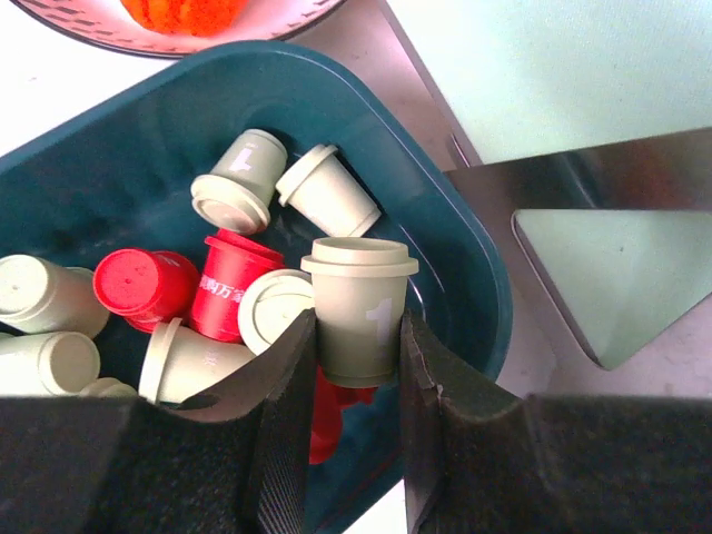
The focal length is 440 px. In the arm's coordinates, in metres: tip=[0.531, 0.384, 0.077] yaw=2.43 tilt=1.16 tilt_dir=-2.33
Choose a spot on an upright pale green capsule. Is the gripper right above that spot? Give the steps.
Upright pale green capsule: pixel (362, 300)
Spot straight below the gripper: (342, 322)
Error right in the picture: about 0.003 m
Error up in the picture: about 0.001 m
Picture right, in the arm's axes = (cos(yaw), sin(yaw)) = (cos(2.43), sin(2.43)) = (-0.757, 0.653)
Picture up, in the arm's axes = (-sin(yaw), cos(yaw)) = (-0.653, -0.757)
Move = error right * picture right + error up * picture up = 0.003 * (-0.757, 0.653) + 0.001 * (-0.653, -0.757) = (-0.003, 0.001) m
Target = tip + move = (0.531, 0.384) + (-0.003, 0.001) = (0.528, 0.385) m
Length of the move = sqrt((-0.003)^2 + 0.001^2) = 0.003 m
Lined up (within 0.02 m)? 0.003 < 0.02, so yes
